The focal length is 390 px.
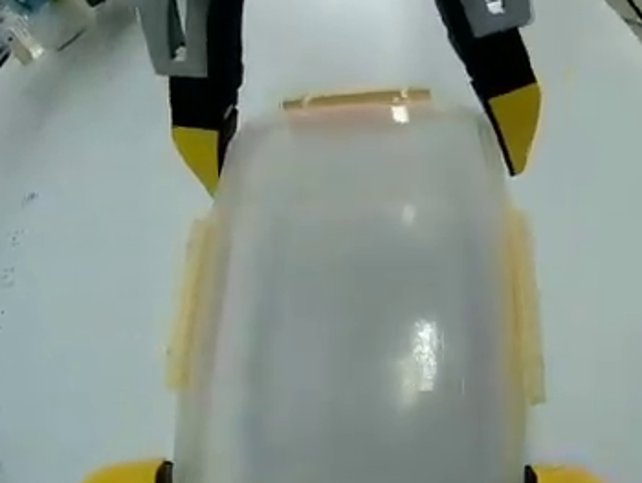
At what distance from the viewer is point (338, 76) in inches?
10.79

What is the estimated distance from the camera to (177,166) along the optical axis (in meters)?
0.273

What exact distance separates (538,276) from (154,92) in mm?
354

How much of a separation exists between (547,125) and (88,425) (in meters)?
0.354

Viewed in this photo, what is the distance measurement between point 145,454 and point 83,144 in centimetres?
30.5

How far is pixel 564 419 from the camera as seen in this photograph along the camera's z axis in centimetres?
14.0

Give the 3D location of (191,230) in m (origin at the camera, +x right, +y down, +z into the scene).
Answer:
(-0.083, -0.008, 0.240)

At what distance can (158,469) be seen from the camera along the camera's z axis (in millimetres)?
89

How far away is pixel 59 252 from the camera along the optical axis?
273 millimetres

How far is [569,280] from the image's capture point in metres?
0.169

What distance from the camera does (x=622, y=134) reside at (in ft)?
0.647

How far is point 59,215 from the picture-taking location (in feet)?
0.967

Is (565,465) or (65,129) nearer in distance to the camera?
(565,465)

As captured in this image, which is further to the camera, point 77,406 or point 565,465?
point 77,406

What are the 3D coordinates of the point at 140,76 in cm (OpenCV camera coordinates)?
(-19.6, -18.3, 36.2)

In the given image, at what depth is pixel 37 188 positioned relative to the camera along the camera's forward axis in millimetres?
332

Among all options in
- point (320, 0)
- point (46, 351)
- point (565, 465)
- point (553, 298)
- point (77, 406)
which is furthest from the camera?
point (320, 0)

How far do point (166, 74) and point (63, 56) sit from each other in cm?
62.7

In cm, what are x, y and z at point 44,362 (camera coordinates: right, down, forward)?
(-21.2, 8.3, 22.9)

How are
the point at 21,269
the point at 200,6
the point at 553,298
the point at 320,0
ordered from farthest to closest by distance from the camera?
the point at 320,0 → the point at 21,269 → the point at 553,298 → the point at 200,6

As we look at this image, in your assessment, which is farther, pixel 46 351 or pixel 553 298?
pixel 46 351

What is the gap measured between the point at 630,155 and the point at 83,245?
399mm

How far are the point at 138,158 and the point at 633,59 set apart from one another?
1.410ft
